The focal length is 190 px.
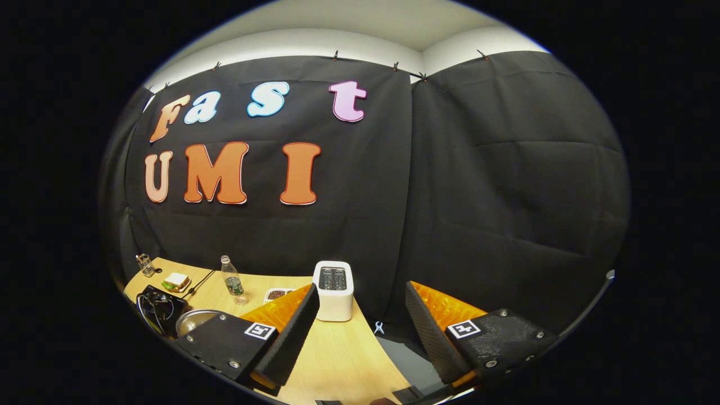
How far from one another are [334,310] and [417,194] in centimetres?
65.3

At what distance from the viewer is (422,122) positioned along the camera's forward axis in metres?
0.82

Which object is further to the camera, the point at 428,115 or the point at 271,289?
the point at 428,115

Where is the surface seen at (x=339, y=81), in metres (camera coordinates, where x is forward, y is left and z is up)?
(0.688, 0.108, 0.702)

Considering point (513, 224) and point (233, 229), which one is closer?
point (513, 224)

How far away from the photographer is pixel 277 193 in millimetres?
697

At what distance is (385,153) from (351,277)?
60.7cm

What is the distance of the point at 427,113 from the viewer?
2.545 feet

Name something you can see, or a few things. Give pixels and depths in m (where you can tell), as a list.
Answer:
- water bottle [230, 279]
- white toaster [333, 289]: 0.427 m

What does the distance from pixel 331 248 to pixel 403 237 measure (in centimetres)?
35.1

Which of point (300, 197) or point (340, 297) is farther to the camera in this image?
point (300, 197)

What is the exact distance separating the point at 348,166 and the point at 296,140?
0.26 metres

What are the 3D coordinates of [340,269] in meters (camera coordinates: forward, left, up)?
(0.544, 0.066, -0.229)

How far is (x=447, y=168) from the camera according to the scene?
682mm

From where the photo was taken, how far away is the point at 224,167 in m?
0.59

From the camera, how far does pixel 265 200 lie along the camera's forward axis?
2.249 ft

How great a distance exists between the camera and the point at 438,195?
71.7 cm

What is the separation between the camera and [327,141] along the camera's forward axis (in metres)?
0.72
